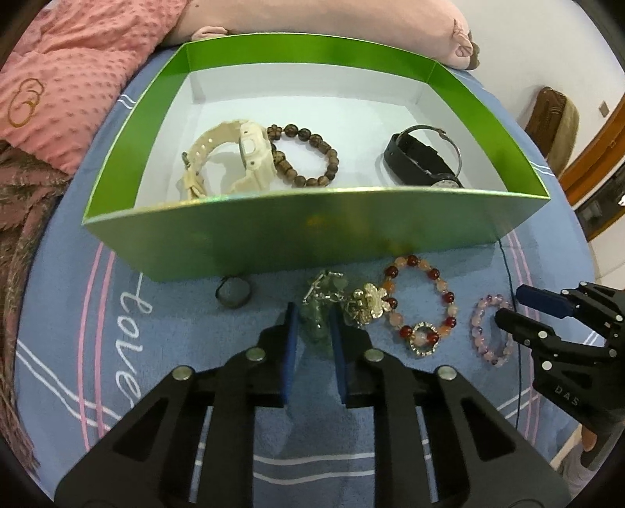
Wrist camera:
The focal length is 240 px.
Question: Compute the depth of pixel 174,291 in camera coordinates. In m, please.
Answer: 0.125 m

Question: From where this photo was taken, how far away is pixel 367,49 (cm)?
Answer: 17.8 cm

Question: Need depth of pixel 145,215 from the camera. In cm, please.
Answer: 6.8 cm

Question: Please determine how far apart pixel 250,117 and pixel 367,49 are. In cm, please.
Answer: 14.2 cm

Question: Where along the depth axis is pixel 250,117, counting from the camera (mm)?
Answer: 195 mm

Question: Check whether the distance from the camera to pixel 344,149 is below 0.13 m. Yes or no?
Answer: no

